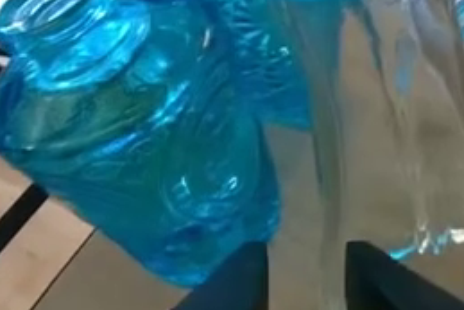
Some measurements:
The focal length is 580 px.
How long would the blue vase at <119, 119> be if I held it up to a ruler?
A: 5.6 cm
B: 10.1 cm
C: 18.5 cm
D: 3.1 cm

B

How wide should I open the fingers to get around the blue vase at <119, 119>?
A: 3.0 cm
B: 6.1 cm
C: 12.2 cm
D: 24.6 cm

B

Quick one: depth of the blue vase at <119, 119>?
A: 6.5 cm
B: 9.4 cm
C: 4.4 cm
D: 13.8 cm

D

